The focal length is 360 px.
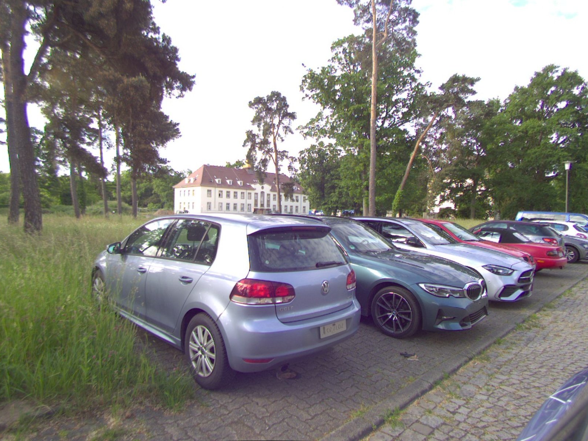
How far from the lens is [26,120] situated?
996 centimetres

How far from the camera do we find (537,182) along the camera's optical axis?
64.6 metres

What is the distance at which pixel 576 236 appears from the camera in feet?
46.7

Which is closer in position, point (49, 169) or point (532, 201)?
point (49, 169)

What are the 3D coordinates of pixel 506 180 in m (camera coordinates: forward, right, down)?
(57.92, 32.13, -5.82)

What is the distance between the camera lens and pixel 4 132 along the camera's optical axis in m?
43.1

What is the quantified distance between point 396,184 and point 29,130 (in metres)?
48.5

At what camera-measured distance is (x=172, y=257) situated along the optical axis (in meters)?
3.66

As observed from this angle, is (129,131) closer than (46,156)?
Yes

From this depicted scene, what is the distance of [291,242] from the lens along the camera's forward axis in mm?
3536

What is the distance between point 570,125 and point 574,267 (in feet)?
200

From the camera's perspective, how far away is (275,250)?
11.0ft

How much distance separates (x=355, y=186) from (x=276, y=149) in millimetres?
15070

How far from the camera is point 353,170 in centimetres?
5339

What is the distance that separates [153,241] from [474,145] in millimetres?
69648

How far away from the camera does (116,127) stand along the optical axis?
376 inches

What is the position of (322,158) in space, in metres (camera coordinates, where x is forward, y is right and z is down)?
(79.27, 5.95, -12.86)

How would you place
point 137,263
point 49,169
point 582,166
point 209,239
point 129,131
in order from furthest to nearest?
point 582,166 > point 49,169 > point 129,131 > point 137,263 > point 209,239

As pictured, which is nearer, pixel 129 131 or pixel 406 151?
pixel 129 131

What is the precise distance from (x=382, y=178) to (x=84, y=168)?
4567 cm

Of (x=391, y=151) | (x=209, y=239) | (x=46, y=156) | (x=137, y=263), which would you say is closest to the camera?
(x=209, y=239)

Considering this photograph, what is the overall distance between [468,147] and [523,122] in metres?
15.4

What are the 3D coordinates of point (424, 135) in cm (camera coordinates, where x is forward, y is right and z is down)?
(4961, 1720, -1089)
